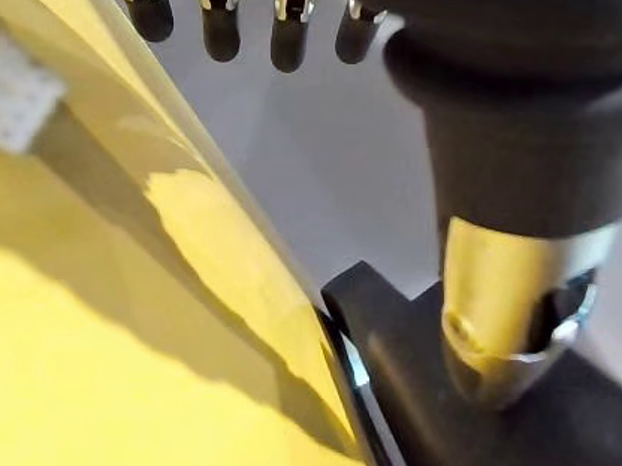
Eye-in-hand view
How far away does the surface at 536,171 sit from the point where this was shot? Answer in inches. 2.7 in or so.
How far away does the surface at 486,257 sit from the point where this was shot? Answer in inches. 2.9 in or so.
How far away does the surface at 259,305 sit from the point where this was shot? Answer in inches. 4.5 in or so.
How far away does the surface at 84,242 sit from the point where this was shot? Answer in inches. 2.7 in or so.
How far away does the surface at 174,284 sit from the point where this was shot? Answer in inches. 3.4 in or so.
